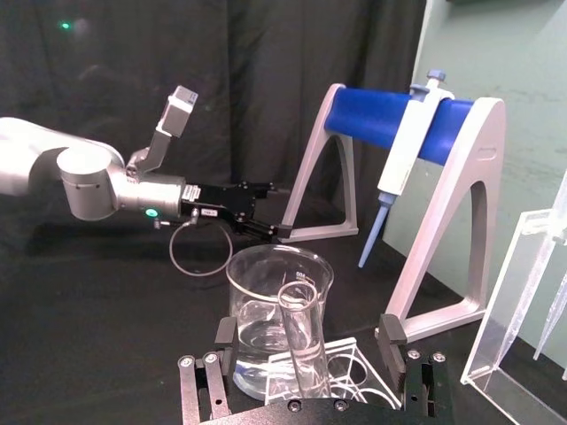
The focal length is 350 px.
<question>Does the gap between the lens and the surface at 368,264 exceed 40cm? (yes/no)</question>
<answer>Yes.</answer>
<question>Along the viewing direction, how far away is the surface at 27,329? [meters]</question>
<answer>0.383</answer>
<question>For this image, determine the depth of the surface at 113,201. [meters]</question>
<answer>0.454</answer>
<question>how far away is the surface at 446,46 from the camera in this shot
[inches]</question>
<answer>33.2</answer>
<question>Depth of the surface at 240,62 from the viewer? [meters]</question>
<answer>0.843</answer>
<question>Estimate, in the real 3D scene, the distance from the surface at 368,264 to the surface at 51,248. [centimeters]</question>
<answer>51.4</answer>
